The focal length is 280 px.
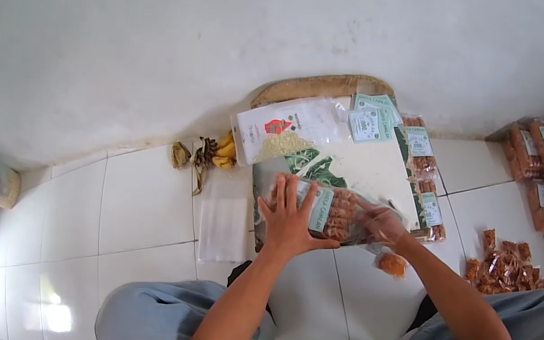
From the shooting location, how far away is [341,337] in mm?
587

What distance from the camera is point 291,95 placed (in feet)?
2.352

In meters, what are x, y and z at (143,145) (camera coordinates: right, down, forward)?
(-0.499, -0.108, 0.986)

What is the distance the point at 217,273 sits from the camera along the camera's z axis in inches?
28.37

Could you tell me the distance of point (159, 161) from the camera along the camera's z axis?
92.8 centimetres

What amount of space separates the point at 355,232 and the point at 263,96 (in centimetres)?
42.0

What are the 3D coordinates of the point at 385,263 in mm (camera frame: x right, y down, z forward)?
(309, 249, 673)

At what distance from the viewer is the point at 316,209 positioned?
1.815 ft

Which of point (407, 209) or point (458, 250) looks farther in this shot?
point (458, 250)

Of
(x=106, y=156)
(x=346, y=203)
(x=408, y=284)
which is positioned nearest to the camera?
(x=346, y=203)

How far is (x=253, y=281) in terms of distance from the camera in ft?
1.219

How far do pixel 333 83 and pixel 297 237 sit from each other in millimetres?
412

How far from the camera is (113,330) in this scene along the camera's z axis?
0.245m

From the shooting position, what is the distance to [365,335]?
1.937 ft

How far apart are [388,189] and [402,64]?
338 millimetres

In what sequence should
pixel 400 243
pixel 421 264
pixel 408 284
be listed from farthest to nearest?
pixel 408 284, pixel 400 243, pixel 421 264

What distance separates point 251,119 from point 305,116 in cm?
13.6

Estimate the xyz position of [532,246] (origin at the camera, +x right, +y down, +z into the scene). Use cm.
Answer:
(88.4, 22.1, 58.7)

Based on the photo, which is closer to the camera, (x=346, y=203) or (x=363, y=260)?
(x=346, y=203)

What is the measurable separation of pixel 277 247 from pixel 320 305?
0.281m

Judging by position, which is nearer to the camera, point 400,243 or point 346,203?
point 400,243

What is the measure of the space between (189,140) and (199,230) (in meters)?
0.337

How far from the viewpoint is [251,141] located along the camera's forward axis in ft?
2.211
